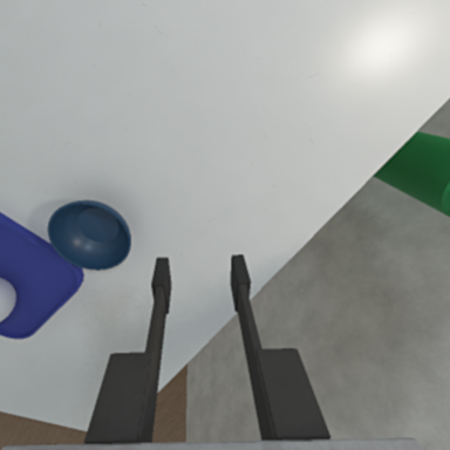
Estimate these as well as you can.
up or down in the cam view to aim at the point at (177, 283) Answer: Down.
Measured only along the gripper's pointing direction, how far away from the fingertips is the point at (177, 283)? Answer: ~20.2cm.
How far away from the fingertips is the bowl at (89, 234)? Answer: ~27.2cm.
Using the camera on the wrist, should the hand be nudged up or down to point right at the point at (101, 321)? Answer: Down.
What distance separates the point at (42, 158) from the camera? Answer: ~30.4cm.
